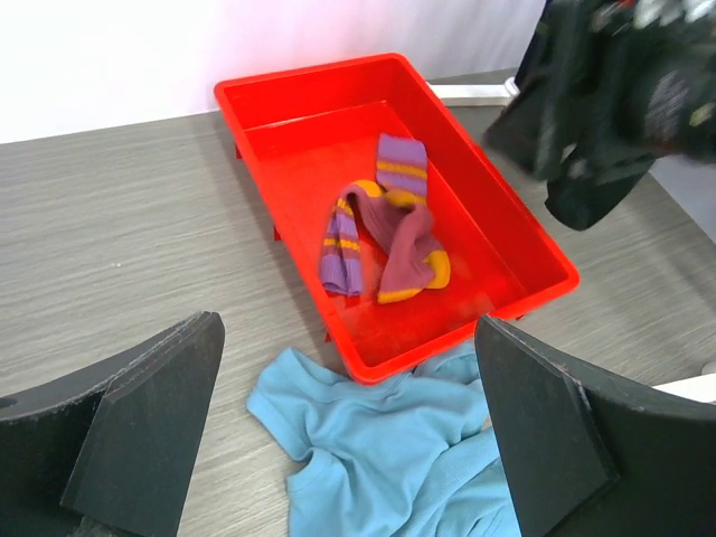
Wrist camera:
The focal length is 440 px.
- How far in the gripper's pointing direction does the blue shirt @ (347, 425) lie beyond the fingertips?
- 75 mm
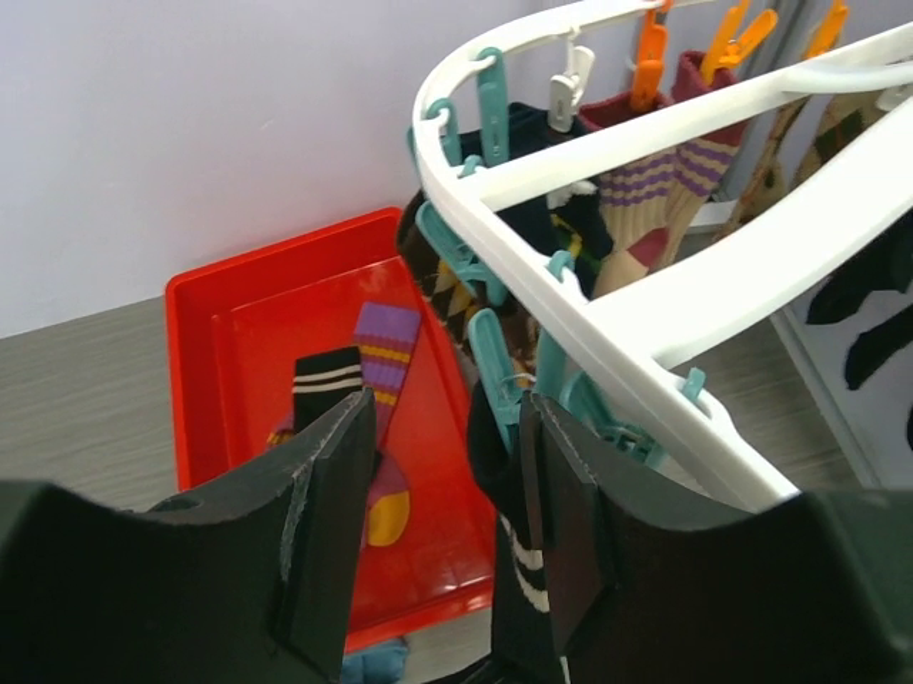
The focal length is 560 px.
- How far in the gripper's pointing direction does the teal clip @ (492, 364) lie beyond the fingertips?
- 31 mm
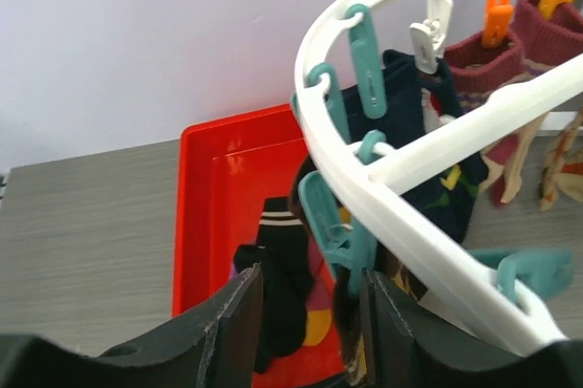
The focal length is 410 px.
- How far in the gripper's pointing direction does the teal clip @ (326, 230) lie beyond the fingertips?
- 28 mm
